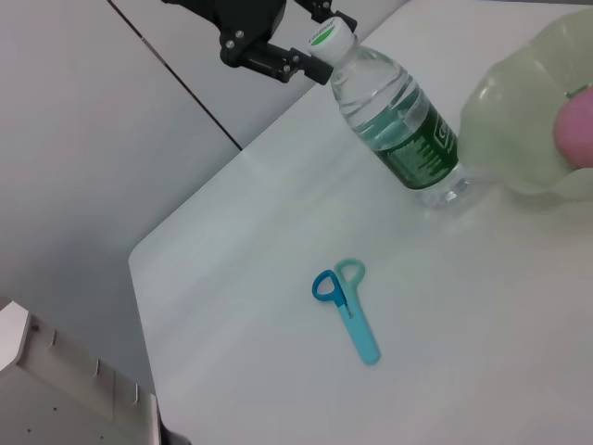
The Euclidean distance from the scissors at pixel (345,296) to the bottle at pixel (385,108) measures 16.5 centimeters.
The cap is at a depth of 39.2 centimeters.
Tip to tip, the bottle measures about 17.1 centimeters.
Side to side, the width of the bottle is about 5.8 centimeters.
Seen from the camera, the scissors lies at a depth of 48.5 centimeters.
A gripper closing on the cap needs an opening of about 2.9 centimeters.
